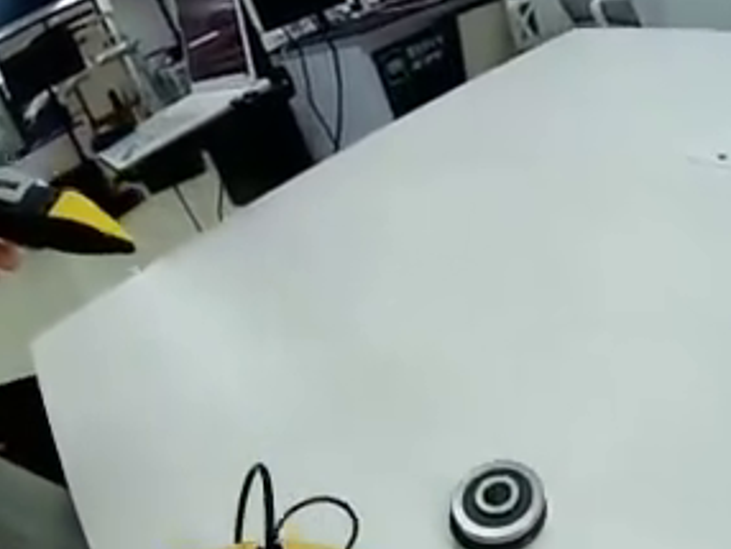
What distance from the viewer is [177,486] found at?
29.6cm

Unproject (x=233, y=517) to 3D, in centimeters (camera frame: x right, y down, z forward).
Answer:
(-6.7, 13.3, 26.7)

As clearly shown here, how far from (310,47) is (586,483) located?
2211mm

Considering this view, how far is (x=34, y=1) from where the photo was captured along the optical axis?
4.22 meters

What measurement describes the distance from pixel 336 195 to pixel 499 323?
316 millimetres

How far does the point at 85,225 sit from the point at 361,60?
2.03 m

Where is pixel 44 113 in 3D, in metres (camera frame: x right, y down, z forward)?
(-2.217, -1.184, 3.230)

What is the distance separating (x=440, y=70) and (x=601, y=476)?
2.31 meters

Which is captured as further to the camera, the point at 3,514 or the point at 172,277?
the point at 172,277

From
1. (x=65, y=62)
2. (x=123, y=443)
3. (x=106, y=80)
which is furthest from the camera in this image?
(x=106, y=80)

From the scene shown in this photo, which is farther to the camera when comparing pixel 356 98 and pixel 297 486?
pixel 356 98

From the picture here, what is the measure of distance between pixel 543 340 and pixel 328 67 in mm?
2038

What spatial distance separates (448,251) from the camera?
0.44 meters

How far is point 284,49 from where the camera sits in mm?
2287

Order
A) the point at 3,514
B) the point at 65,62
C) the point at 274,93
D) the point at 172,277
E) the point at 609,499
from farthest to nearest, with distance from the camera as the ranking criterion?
the point at 65,62, the point at 274,93, the point at 172,277, the point at 3,514, the point at 609,499

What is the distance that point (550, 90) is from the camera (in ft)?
2.36

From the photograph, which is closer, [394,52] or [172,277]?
[172,277]

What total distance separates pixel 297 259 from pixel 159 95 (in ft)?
15.66

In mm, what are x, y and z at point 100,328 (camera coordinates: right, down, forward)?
(-270, 56, 508)

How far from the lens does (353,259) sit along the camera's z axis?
18.62 inches

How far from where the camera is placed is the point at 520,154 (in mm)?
559

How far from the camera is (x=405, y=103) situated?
2.26m

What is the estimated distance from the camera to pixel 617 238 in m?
0.38
